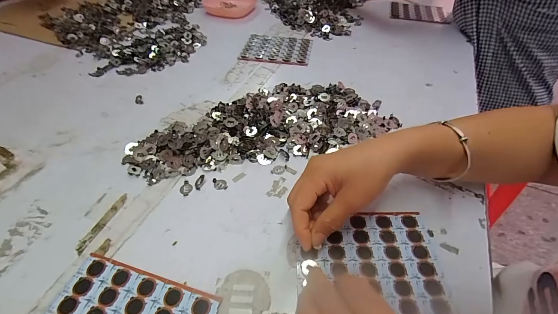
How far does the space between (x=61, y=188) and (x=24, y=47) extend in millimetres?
479

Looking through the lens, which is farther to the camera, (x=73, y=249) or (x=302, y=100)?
(x=302, y=100)

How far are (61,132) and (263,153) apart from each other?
323mm

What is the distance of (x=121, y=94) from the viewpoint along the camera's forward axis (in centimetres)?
49.8

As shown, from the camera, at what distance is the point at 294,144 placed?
0.401 m

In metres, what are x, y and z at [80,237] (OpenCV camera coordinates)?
(-0.228, 0.092, 0.312)

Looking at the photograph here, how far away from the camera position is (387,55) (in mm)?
609

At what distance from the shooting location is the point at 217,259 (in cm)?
29.7

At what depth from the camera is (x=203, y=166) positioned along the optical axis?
1.237 ft

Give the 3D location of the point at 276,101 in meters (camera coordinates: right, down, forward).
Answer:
(-0.005, -0.093, 0.454)

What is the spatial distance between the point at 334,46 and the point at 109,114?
487mm

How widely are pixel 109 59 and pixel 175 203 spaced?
16.14 inches

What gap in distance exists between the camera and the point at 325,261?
289 millimetres

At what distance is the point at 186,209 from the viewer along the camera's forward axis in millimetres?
338

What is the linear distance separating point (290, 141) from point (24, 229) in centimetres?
34.4

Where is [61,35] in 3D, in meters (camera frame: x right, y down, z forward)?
(-0.498, -0.277, 0.623)

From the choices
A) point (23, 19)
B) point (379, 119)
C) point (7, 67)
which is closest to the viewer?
point (379, 119)

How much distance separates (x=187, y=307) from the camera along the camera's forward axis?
0.842 feet

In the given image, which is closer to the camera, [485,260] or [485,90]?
[485,260]

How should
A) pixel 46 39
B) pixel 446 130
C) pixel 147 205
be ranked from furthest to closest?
1. pixel 46 39
2. pixel 147 205
3. pixel 446 130

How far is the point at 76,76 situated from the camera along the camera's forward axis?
53.2cm

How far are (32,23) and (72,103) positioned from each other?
0.409 meters
